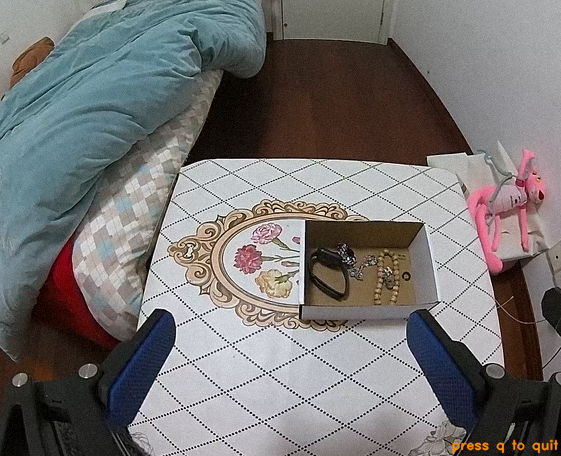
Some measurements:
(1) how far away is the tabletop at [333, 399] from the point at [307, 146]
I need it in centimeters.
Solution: 105cm
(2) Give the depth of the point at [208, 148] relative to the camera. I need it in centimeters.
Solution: 121cm
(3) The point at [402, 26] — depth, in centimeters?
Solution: 154cm
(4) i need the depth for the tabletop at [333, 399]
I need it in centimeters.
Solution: 31cm
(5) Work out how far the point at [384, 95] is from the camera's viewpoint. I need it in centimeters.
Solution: 142cm
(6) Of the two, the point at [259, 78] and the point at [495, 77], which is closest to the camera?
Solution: the point at [495, 77]
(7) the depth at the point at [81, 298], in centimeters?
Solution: 39cm
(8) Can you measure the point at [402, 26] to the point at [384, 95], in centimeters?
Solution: 79cm
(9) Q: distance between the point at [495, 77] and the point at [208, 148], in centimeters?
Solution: 128cm
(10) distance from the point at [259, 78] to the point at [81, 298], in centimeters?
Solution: 155cm
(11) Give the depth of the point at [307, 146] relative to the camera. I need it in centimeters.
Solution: 119cm
